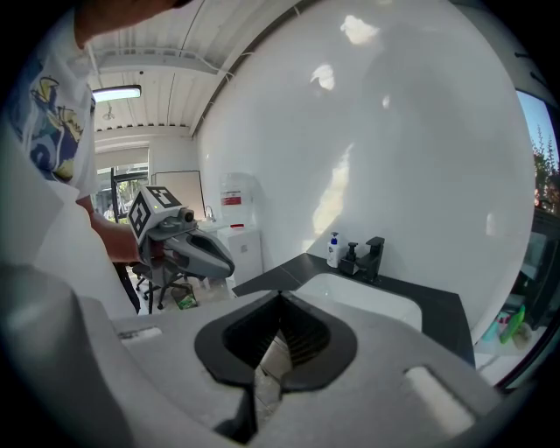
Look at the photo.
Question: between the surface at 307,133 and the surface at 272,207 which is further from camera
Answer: surface at 272,207

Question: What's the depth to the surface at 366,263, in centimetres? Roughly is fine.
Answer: 39

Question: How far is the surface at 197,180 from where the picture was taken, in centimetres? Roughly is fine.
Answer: 234

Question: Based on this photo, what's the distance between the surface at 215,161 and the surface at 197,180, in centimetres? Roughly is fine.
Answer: 112

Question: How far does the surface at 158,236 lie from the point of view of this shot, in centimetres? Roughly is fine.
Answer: 15

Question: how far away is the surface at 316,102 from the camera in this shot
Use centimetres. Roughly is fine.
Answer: 53

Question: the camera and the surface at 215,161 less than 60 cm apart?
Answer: no

